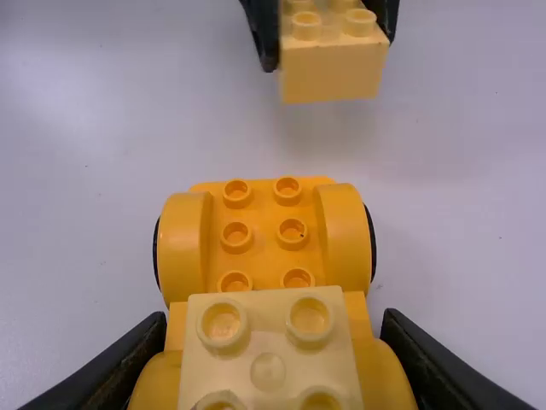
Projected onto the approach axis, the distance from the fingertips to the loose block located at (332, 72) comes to 4 cm.
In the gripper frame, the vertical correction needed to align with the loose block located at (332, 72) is 7 cm up.
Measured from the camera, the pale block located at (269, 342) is 6 cm away.
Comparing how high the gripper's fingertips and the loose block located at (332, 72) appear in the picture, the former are lower.
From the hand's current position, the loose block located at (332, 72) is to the right.
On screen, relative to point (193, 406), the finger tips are higher.
